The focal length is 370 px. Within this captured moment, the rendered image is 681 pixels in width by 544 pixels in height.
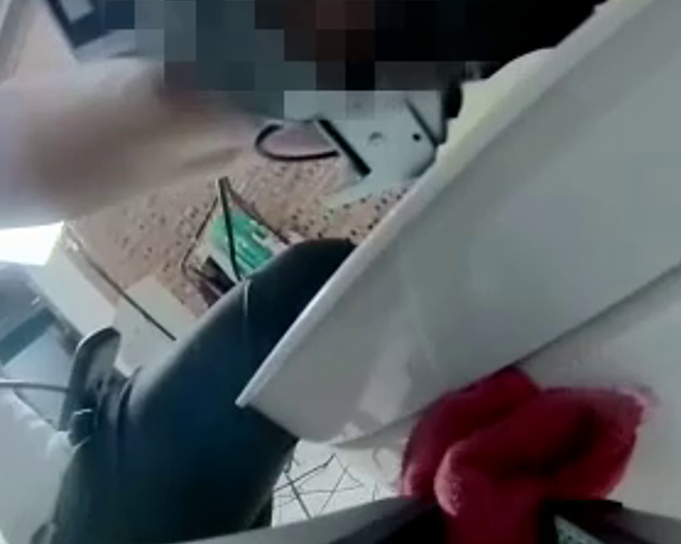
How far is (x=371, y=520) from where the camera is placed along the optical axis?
0.264ft

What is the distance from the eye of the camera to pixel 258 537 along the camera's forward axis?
0.073m

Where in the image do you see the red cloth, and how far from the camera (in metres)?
[503, 520], 0.081 metres

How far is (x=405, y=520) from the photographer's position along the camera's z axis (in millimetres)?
80

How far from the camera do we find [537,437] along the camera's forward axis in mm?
89

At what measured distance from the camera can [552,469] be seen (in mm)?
85
